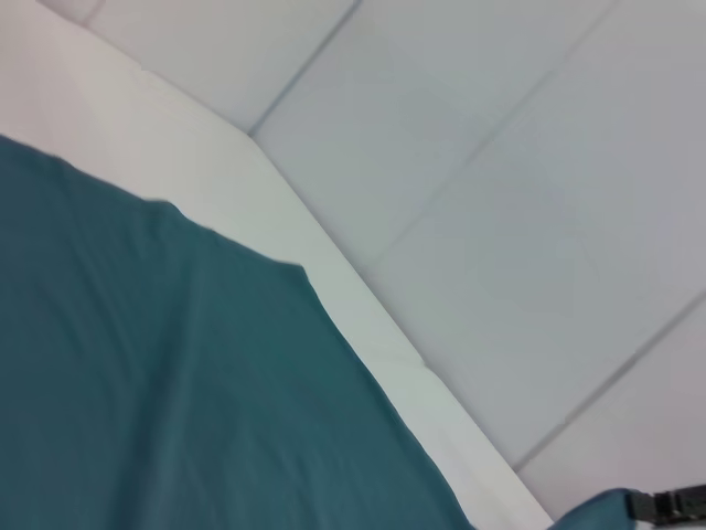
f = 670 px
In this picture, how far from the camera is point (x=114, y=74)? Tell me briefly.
About 0.921 m from the camera.

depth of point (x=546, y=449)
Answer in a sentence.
It's about 0.897 m away.

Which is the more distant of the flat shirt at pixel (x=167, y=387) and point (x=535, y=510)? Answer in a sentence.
Point (x=535, y=510) is more distant.

